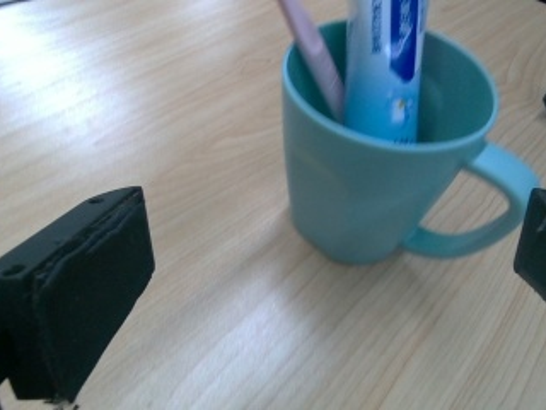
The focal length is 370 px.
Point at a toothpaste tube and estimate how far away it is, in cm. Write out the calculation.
Location: (386, 21)
Edge pixels: (348, 66), (419, 72)
Apparent size = sqrt((419 - 348)^2 + (72 - 66)^2) = 71 px
Real size ≈ 2.9 cm
Depth = focal length * real size / apparent size = 370 * 2.9 / 71 = 15.1 cm
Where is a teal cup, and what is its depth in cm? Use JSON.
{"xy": [369, 183], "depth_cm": 14.2}
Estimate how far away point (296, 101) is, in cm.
13.3
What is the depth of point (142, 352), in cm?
17.4
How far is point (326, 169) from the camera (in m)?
0.146
